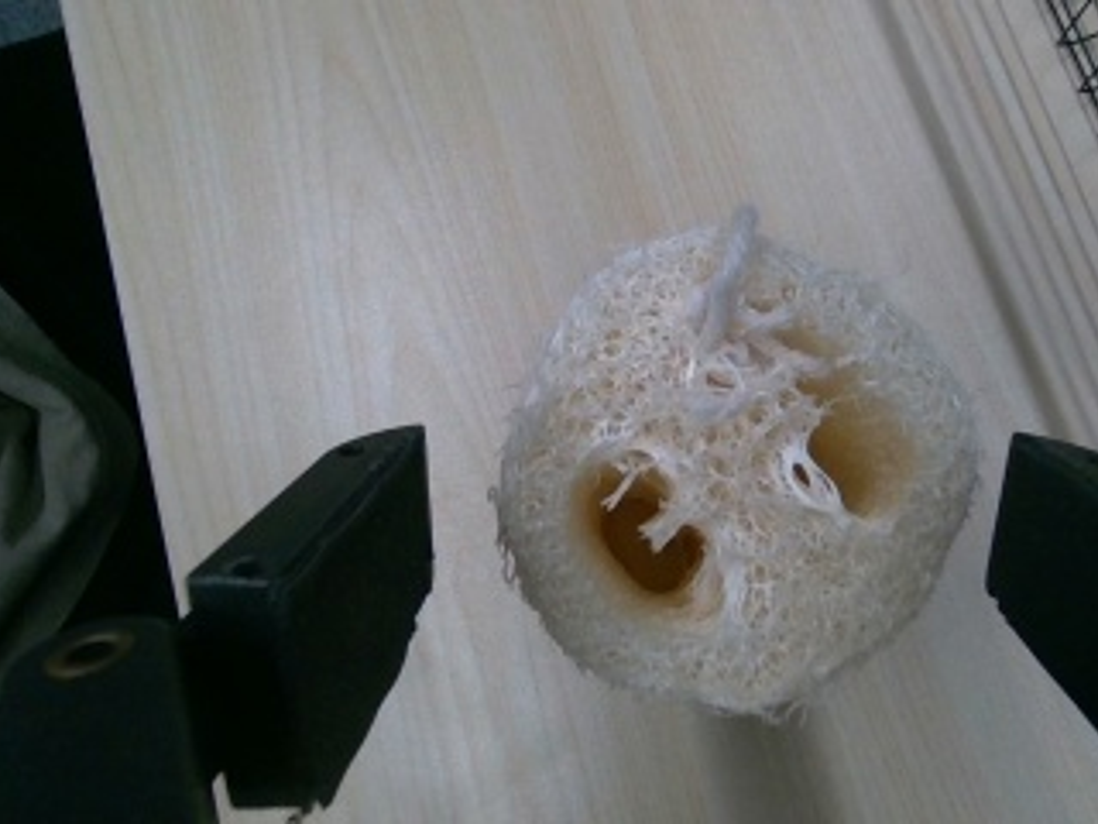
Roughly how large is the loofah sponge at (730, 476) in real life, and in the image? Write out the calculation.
Actual span ≈ 6.0 cm
Edges: (604, 676), (857, 279)
Span in the image = √((857 - 604)² + (676 - 279)²) = 471 px
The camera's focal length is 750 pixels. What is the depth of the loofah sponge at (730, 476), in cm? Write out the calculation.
Depth = focal length · actual span / span in the image = 750 · 6.0 / 471 = 9.6 cm
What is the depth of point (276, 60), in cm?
20.1
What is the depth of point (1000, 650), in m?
0.16
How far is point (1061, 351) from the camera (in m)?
0.17
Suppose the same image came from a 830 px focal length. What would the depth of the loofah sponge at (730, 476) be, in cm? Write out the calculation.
Depth = focal length · actual span / span in the image = 830 · 6.0 / 471 = 10.6 cm
